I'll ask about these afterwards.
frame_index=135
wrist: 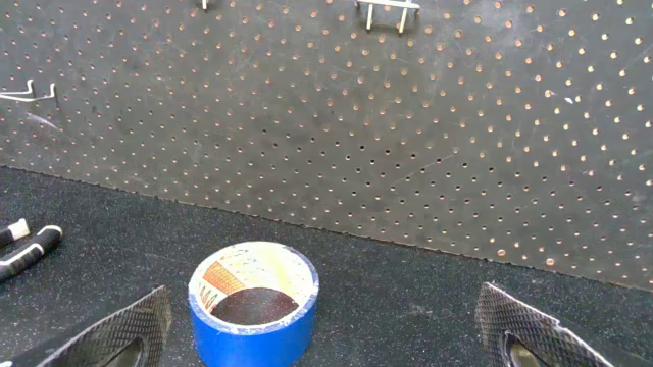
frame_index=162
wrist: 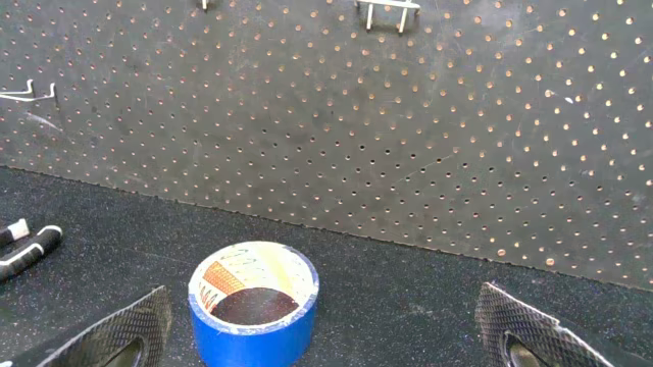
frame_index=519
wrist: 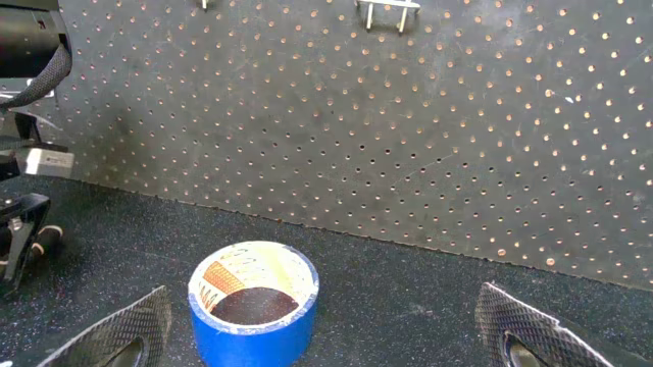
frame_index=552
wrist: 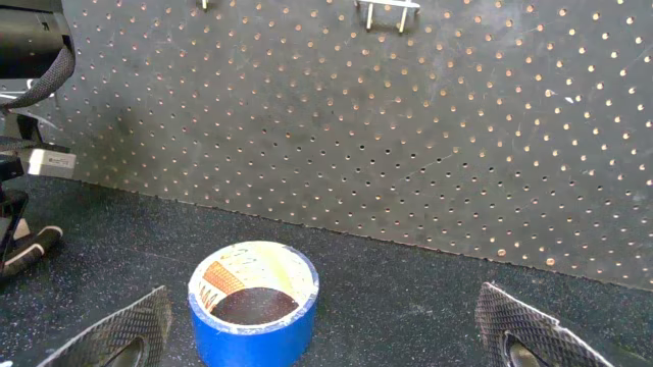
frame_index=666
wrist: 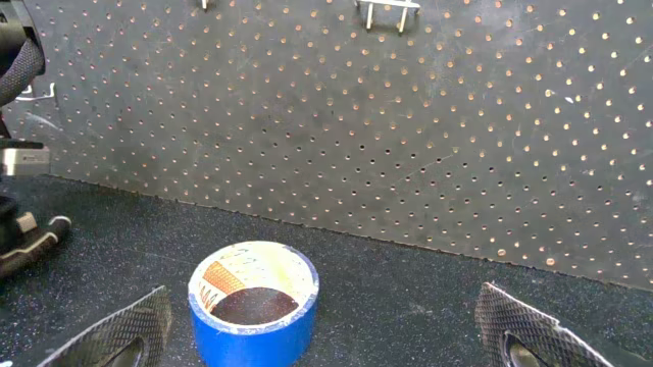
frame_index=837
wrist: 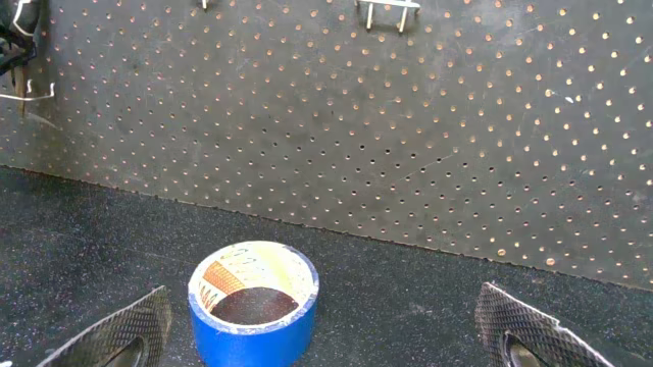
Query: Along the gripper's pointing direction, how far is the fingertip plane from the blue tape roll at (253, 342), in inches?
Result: 2.3
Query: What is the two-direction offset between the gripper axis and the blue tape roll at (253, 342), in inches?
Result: left: 1.8; down: 4.2
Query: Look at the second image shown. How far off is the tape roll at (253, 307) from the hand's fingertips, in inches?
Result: 7.8
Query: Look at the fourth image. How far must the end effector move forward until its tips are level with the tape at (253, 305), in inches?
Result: 4.8
